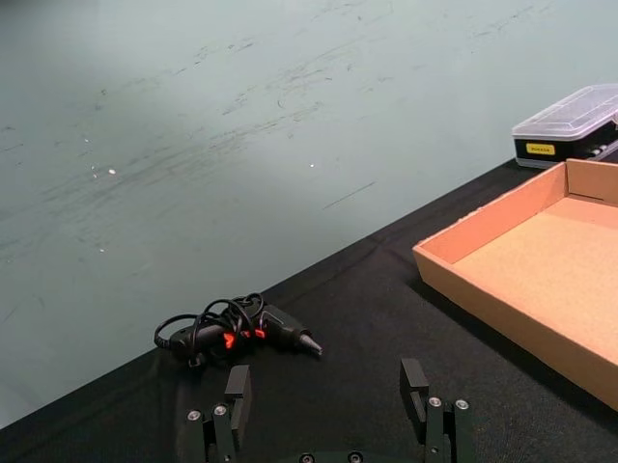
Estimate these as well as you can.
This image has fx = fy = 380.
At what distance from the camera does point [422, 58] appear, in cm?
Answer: 72.8 cm.
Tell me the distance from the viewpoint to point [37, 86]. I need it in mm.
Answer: 565 mm.
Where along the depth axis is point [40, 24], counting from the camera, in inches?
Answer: 21.4 in.
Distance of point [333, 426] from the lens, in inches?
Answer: 10.4 in.
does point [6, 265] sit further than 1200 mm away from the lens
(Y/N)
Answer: N.
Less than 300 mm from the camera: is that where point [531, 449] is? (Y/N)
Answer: Y.
